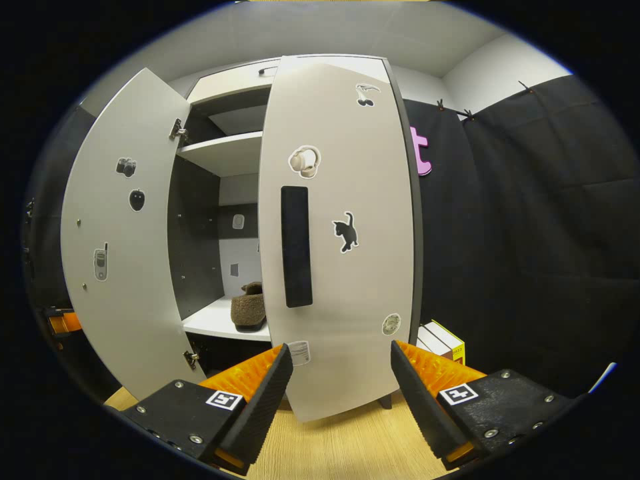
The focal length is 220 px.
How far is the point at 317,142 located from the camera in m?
0.315

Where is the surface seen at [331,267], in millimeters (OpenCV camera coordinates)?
(17, 47, 316)

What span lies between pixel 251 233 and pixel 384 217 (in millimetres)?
477

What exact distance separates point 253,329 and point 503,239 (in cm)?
112.6

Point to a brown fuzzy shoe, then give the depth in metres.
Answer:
(248,307), 0.401 metres

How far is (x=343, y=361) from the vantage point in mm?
320

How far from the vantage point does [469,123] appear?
0.828 m

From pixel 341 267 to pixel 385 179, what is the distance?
188 millimetres

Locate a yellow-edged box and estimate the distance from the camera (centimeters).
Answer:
[444,339], 39.6 centimeters

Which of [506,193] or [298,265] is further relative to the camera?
[506,193]

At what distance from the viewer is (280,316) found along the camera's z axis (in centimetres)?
29.2

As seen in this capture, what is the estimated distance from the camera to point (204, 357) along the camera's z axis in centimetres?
45.0

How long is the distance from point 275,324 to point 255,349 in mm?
460

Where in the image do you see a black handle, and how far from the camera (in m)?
[296, 247], 0.274 m

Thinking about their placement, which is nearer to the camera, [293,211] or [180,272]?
[293,211]

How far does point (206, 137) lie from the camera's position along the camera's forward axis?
509 mm

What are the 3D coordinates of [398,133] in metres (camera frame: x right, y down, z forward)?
(0.151, -0.243, 0.353)

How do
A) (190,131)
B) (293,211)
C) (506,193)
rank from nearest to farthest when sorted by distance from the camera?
(293,211)
(190,131)
(506,193)

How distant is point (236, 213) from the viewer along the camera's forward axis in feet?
2.227

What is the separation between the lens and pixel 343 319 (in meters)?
0.320
